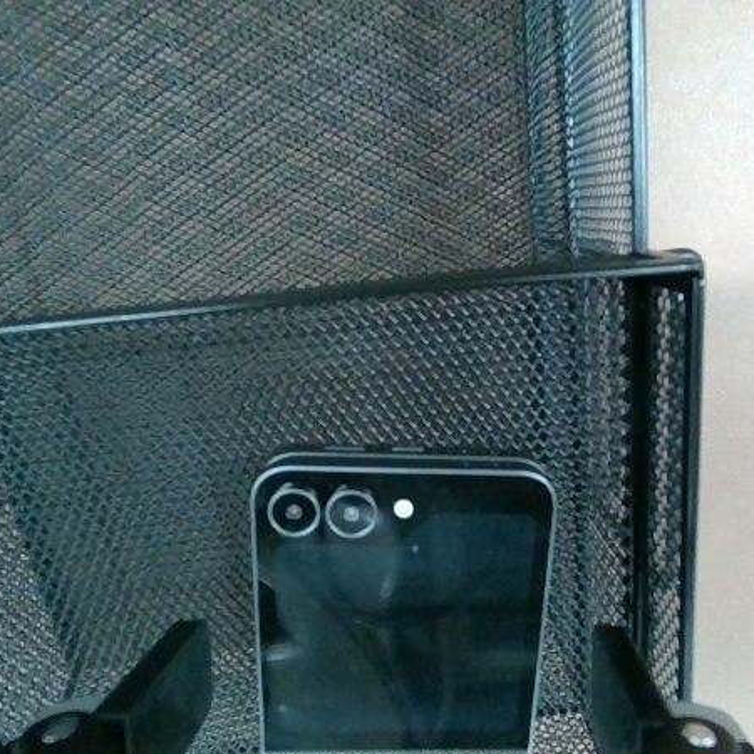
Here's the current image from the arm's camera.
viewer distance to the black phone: 6.1 inches
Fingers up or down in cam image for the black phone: Up
